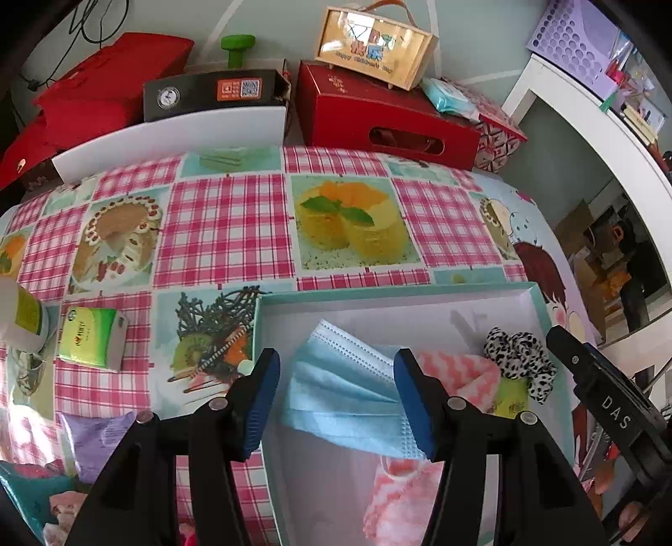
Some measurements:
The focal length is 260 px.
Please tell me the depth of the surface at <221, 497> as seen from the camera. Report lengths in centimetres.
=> Roughly 4.0 centimetres.
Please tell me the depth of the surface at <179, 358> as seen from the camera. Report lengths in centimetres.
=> Roughly 15.9 centimetres.
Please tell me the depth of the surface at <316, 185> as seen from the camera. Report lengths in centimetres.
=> Roughly 25.3 centimetres.
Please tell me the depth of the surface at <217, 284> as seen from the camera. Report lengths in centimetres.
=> Roughly 18.9 centimetres.
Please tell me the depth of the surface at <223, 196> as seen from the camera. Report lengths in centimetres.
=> Roughly 22.5 centimetres.
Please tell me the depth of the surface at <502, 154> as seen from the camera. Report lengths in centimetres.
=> Roughly 48.1 centimetres.
